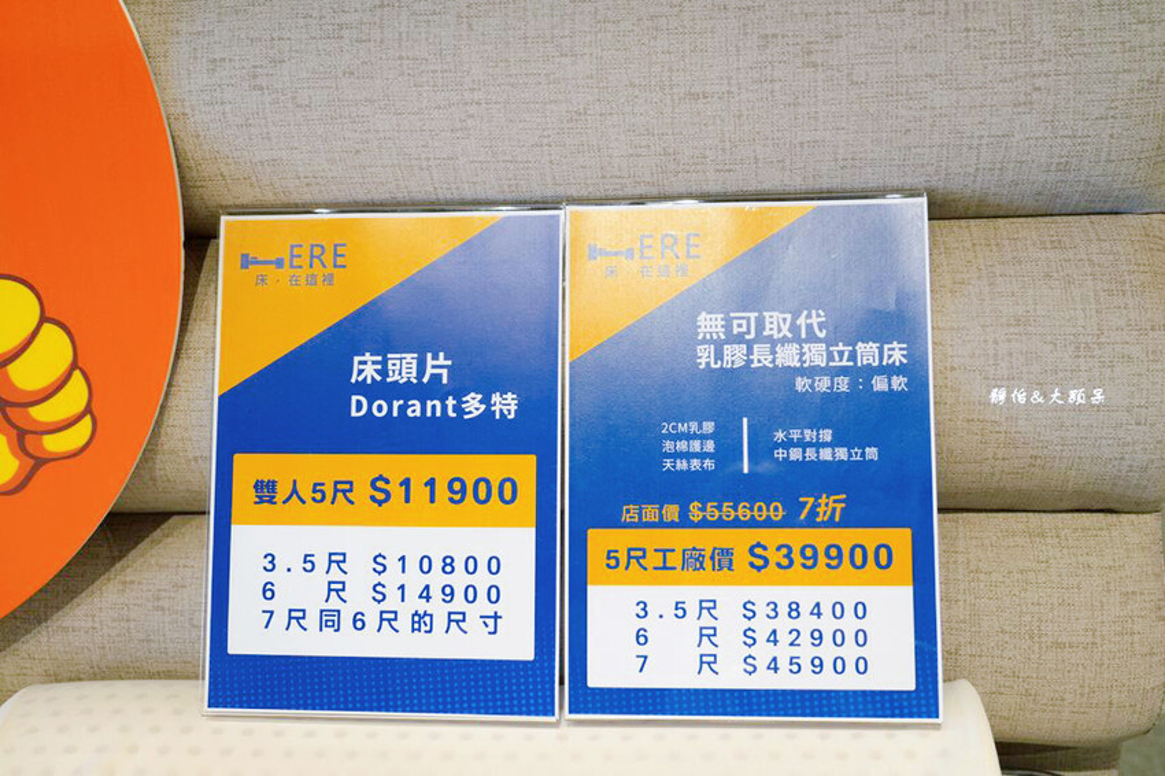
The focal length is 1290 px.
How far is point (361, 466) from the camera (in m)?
0.765
